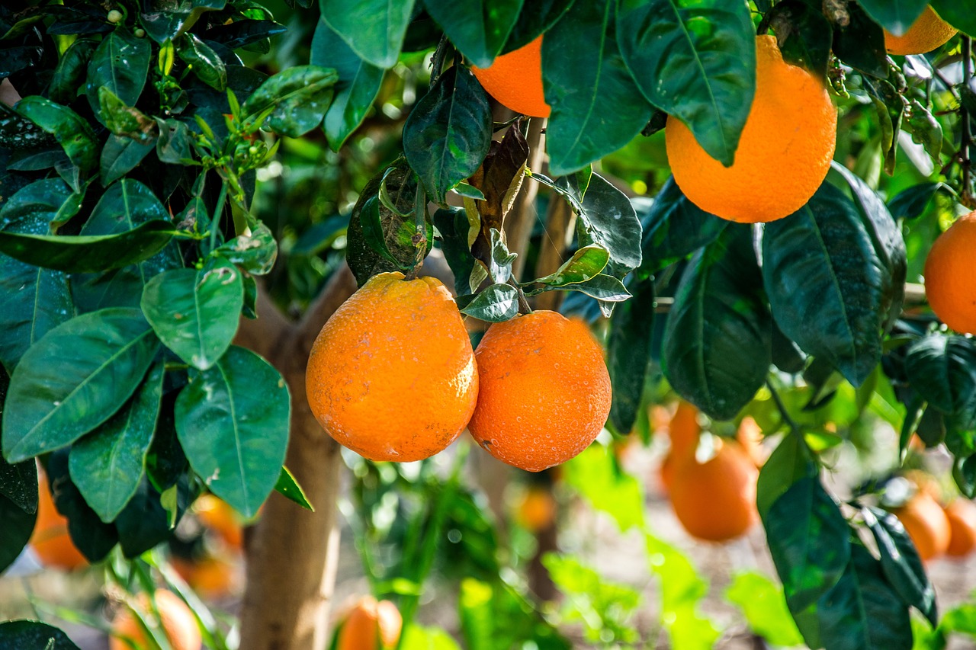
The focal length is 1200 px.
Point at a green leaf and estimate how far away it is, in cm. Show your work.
Position in the image: (829, 282)
Opposite edges: (807, 204), (858, 383)
Apparent size = sqrt((858 - 807)**2 + (383 - 204)**2) = 186 px
True size ~ 10.4 cm
Depth = focal length * true size / apparent size = 1200 * 10.4 / 186 = 67.1 cm
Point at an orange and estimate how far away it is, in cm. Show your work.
Position in the image: (393, 371)
Opposite edges: (382, 459), (401, 273)
Apparent size = sqrt((401 - 382)**2 + (459 - 273)**2) = 187 px
True size ~ 8.2 cm
Depth = focal length * true size / apparent size = 1200 * 8.2 / 187 = 52.6 cm
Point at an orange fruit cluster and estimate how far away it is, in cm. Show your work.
Position in the image: (452, 385)
Opposite edges: (309, 358), (607, 399)
Apparent size = sqrt((607 - 309)**2 + (399 - 358)**2) = 301 px
True size ~ 13.6 cm
Depth = focal length * true size / apparent size = 1200 * 13.6 / 301 = 54.2 cm
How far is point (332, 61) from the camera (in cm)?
49.5
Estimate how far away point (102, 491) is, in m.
0.457
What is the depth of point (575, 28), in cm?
49.4
